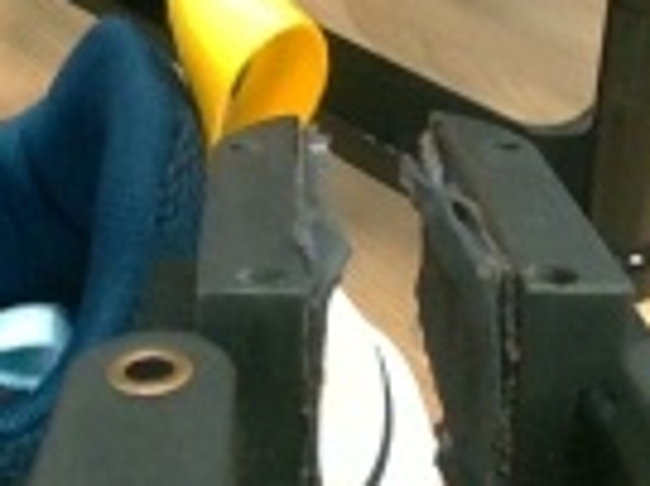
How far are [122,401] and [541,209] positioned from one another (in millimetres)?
39

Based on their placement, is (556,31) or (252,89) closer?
(252,89)

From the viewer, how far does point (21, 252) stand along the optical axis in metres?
0.18

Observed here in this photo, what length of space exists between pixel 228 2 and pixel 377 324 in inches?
4.78

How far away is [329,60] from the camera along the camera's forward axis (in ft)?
0.92

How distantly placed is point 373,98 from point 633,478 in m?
0.20

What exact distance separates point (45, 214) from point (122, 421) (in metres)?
0.11

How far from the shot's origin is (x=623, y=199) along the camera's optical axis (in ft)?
0.71

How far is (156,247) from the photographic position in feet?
0.39

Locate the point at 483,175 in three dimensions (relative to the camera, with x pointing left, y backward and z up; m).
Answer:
(-0.014, -0.095, 0.006)

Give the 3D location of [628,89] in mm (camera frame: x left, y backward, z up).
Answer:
(-56, -196, 29)

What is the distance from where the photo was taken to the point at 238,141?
10.8 cm

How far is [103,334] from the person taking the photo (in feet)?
0.38

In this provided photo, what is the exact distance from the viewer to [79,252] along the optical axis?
6.97 inches

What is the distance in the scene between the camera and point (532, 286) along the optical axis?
0.254 ft

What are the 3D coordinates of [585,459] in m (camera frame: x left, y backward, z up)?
(-0.019, -0.081, -0.016)

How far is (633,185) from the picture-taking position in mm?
214

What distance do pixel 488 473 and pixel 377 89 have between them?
19.6 centimetres
